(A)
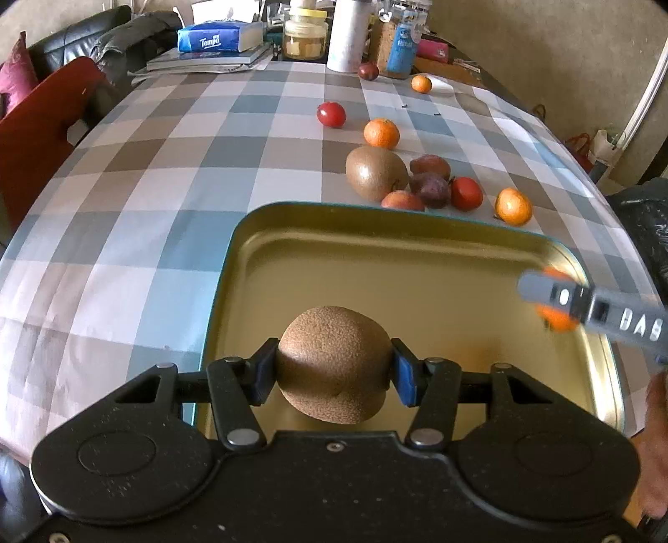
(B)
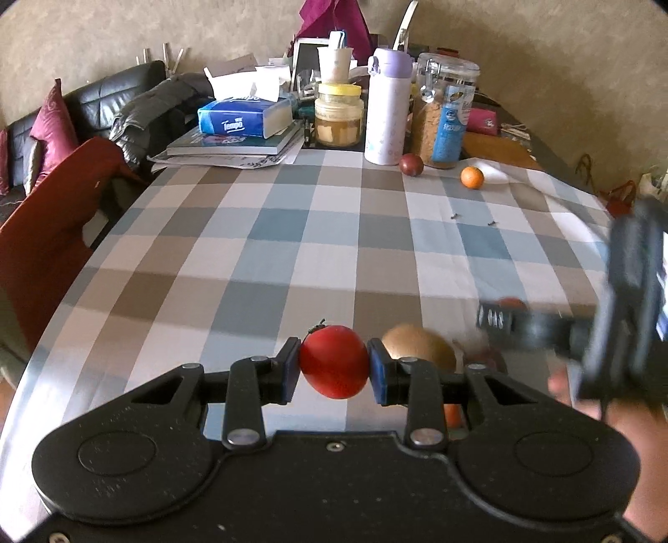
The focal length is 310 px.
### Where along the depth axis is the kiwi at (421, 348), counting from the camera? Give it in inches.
8.3 inches

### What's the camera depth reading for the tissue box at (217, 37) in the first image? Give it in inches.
18.3 inches

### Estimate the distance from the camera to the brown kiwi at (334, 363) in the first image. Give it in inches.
4.7 inches

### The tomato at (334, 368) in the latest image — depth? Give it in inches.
5.2 inches

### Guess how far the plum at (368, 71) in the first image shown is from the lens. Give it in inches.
18.7 inches

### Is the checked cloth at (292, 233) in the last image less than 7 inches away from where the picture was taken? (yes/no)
No

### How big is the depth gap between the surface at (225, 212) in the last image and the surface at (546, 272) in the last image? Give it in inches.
2.5 inches

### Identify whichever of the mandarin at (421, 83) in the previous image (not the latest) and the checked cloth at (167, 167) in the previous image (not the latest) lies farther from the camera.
The mandarin

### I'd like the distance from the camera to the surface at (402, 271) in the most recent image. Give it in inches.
12.9 inches

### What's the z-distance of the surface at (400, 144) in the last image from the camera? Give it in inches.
18.8 inches

